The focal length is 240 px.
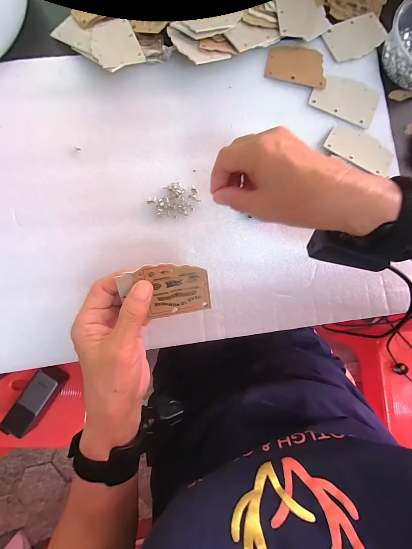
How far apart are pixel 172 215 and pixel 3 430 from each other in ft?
1.903

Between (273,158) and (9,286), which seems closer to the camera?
(273,158)

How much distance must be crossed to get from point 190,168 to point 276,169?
14.8cm

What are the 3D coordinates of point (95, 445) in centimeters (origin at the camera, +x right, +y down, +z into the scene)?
(-9.5, 14.6, 20.8)

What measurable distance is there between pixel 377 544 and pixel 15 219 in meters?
0.408

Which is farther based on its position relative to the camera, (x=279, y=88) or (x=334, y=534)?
(x=279, y=88)

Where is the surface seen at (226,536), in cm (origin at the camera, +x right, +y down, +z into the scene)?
(1.4, 17.5, 16.3)

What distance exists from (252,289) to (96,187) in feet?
0.739

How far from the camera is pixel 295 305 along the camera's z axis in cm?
29.6

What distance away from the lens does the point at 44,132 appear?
11.38 inches

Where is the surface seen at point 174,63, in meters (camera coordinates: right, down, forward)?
(-0.040, -0.266, 0.308)

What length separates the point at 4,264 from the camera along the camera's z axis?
274 mm

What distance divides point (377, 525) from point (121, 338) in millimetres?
207

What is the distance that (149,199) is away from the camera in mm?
294

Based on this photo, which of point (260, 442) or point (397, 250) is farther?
point (260, 442)

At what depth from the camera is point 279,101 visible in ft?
1.034

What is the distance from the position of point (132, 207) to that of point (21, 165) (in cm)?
13.3

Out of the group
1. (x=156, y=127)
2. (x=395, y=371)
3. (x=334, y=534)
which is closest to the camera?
(x=334, y=534)

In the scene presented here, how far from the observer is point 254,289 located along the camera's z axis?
29.4 centimetres

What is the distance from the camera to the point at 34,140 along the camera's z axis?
0.942ft

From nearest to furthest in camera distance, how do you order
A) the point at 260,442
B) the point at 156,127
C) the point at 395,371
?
the point at 260,442, the point at 156,127, the point at 395,371

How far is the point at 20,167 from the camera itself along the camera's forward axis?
0.926 ft

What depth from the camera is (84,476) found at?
21.6 cm
